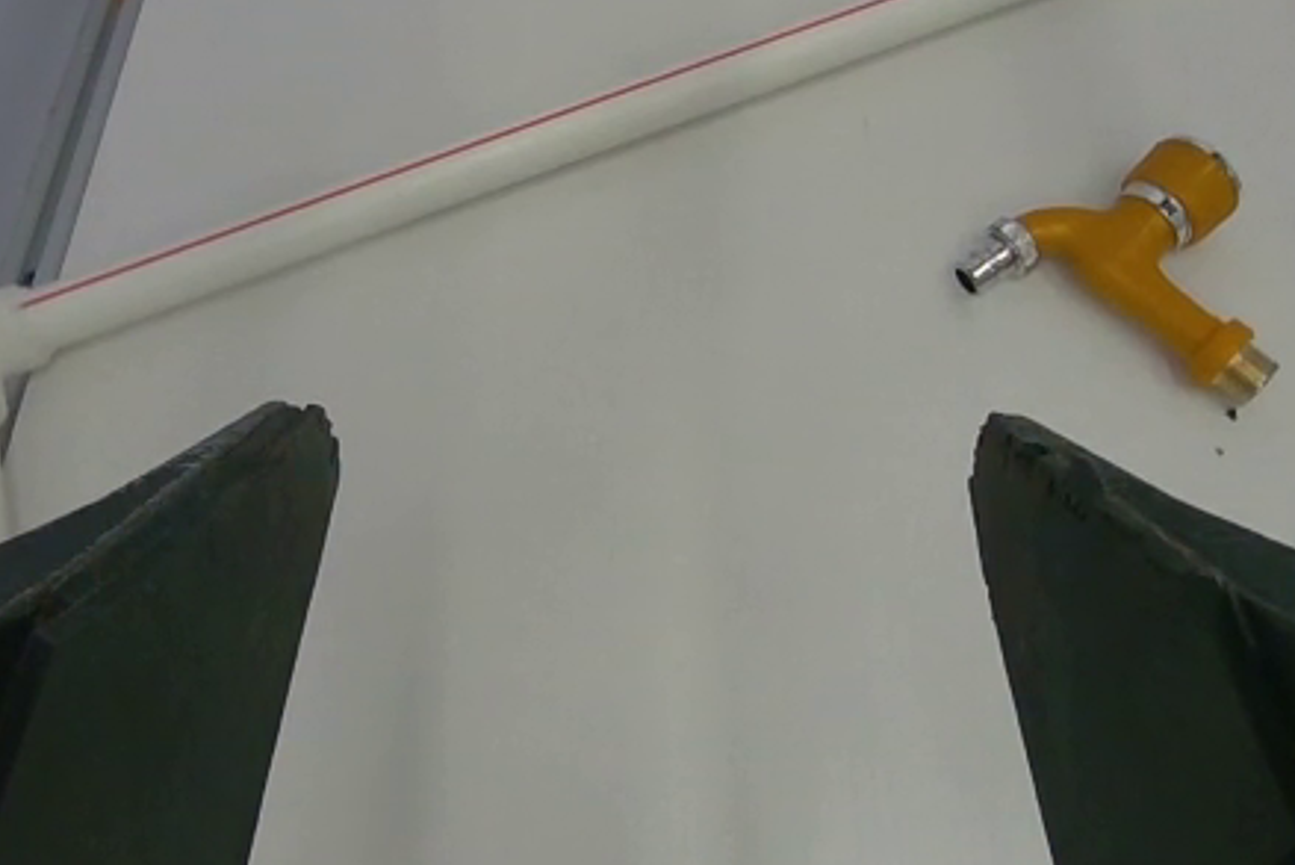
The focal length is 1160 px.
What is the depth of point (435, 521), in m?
0.412
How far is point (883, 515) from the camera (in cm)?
40.3
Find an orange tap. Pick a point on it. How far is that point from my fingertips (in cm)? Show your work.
Where the fingertips would meet: at (648, 440), depth ≈ 14.9 cm
Orange tap: at (1131, 258), depth ≈ 42.7 cm
Ahead = object depth - fingertip depth = 42.7 - 14.9 = 27.8 cm
Right of the fingertips ≈ 17.2 cm
Down from the fingertips ≈ -3.3 cm
Straight-line distance = sqrt(ahead^2 + right^2 + down^2) = sqrt(27.8^2 + 17.2^2 + (-3.3)^2) = 32.9 cm
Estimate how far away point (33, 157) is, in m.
0.563
